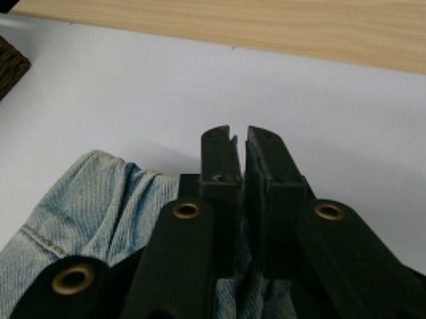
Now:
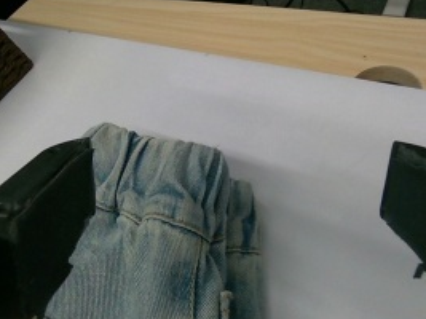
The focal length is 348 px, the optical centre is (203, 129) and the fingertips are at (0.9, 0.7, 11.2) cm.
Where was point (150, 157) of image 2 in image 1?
[155, 202]
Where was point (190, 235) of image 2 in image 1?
out of view
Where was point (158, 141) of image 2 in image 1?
[167, 179]
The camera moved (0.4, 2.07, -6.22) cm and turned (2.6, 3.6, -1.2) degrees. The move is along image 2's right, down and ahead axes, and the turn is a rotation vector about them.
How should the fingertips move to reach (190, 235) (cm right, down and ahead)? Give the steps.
Same point in image 1: out of view, so can't triangulate
Estimated depth ≈ 15.7 cm
Right of the camera = (x - centre x) × depth / focal length = (190 - 203) × 15.7 / 348 = -0.6 cm
Down from the camera = (y - centre y) × depth / focal length = (235 - 129) × 15.7 / 348 = 4.8 cm
Offset = (right, down, depth) - fingertips = (-0.6, 4.8, 15.7) - (0.9, 0.7, 11.2) = (-1.5, 4.1, 4.5) cm
Between the fingers? no
